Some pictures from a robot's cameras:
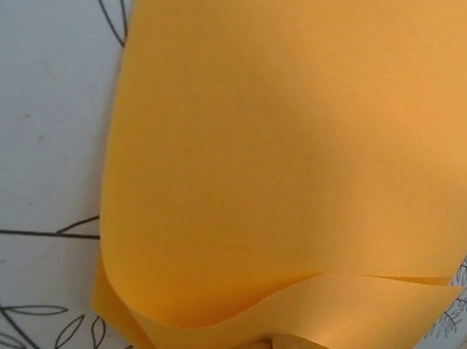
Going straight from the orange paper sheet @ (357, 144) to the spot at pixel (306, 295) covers 3.1 cm.
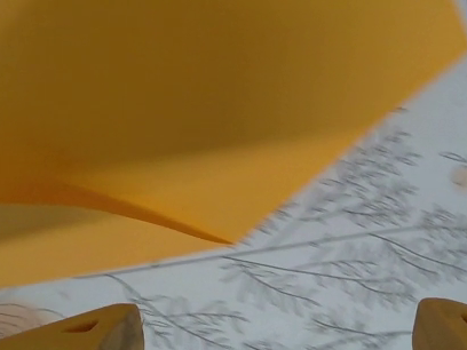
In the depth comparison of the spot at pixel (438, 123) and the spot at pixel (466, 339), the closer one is the spot at pixel (466, 339).
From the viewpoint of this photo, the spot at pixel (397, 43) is 11.9 cm away.
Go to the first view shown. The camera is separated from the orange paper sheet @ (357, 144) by 7.9 cm.
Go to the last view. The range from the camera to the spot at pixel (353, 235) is 17.0 cm.
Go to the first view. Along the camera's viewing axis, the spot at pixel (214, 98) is 6.1 cm out.
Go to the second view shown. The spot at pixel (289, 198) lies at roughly 15.9 cm from the camera.
